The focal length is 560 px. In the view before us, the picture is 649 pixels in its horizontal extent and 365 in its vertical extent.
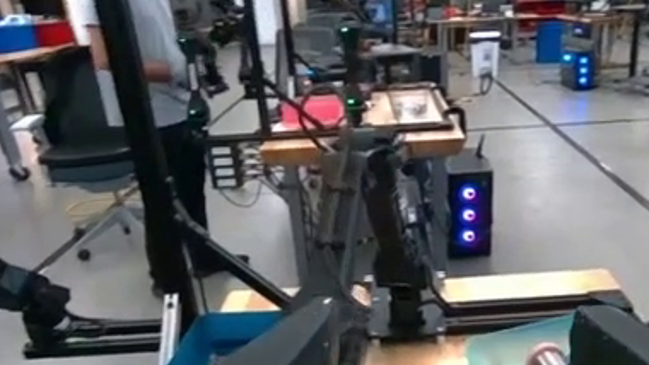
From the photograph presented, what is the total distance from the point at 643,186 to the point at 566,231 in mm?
920

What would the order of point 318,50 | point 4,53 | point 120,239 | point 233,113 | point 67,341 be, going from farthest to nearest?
point 4,53 → point 120,239 → point 318,50 → point 233,113 → point 67,341

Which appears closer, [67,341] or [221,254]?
[221,254]

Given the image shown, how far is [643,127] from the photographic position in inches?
187.16

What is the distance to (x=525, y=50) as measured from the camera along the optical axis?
6.23 meters

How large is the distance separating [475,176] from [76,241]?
2441 millimetres

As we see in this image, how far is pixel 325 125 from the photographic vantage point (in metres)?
2.26

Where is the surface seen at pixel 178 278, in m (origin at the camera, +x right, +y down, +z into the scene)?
(-0.225, 0.154, 0.905)

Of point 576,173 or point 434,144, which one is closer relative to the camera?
point 434,144

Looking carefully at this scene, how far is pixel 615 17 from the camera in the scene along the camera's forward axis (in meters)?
5.56

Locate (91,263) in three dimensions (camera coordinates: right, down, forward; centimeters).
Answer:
(-128.2, 46.2, 328.4)

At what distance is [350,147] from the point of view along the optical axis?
2.098ft

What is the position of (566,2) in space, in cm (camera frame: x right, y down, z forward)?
(254.7, -190.2, 567.4)

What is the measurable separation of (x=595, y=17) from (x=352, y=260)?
5988mm

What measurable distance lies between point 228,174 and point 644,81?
5428mm

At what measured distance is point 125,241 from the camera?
3544 mm

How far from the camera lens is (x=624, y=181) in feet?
11.87

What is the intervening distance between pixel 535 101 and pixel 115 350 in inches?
221.52

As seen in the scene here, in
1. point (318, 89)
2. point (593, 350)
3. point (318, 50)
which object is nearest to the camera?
point (593, 350)

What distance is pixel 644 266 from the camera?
2.56 metres

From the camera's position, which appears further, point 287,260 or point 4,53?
point 4,53

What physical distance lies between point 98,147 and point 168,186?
270.0 centimetres

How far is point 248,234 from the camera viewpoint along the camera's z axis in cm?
343.9
